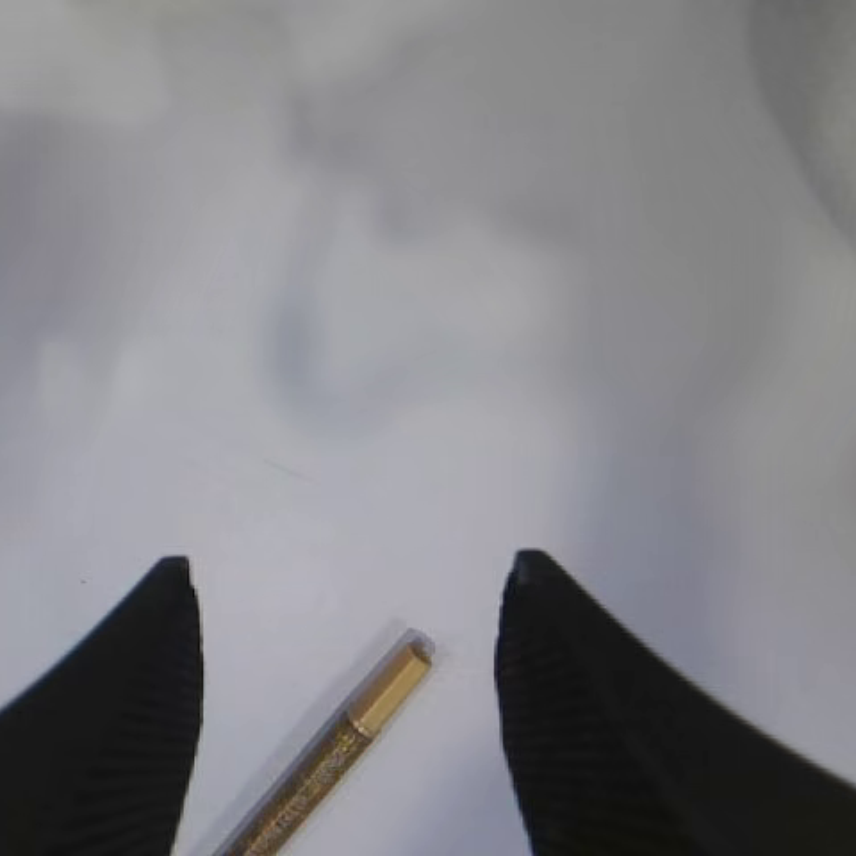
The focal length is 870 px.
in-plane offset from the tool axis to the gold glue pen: Left: 0.001 meters, down: 0.164 meters
